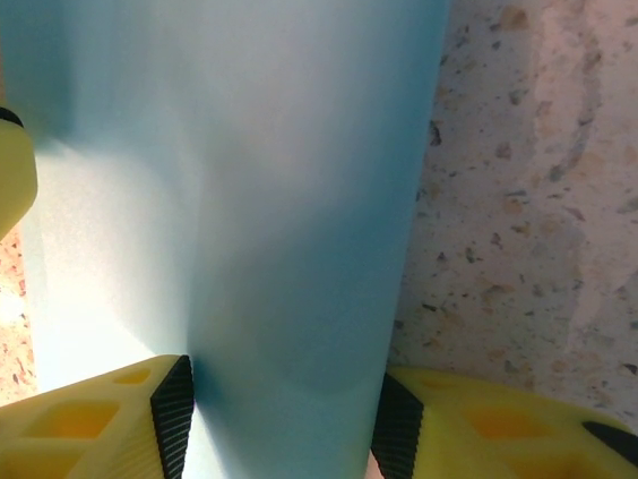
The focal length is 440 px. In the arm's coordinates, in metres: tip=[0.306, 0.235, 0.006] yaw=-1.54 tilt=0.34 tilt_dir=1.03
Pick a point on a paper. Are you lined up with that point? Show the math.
Paper: at (255, 162)
Spot straight below the gripper: (285, 376)
Offset right in the picture ≈ -0.004 m
Offset up in the picture ≈ 0.045 m
Picture right, in the arm's axes = (cos(yaw), sin(yaw)) = (cos(-1.54), sin(-1.54)) = (0.031, -1.000)
Picture up, in the arm's axes = (-sin(yaw), cos(yaw)) = (1.000, 0.031)
Move = offset right × picture right + offset up × picture up = -0.004 × (0.031, -1.000) + 0.045 × (1.000, 0.031) = (0.045, 0.005) m
Target = tip + move = (0.306, 0.235) + (0.045, 0.005) = (0.351, 0.240) m
Distance to move = √(0.045² + 0.005²) = 0.045 m
Lined up (within 0.02 m)? 0.045 ≥ 0.02, so no
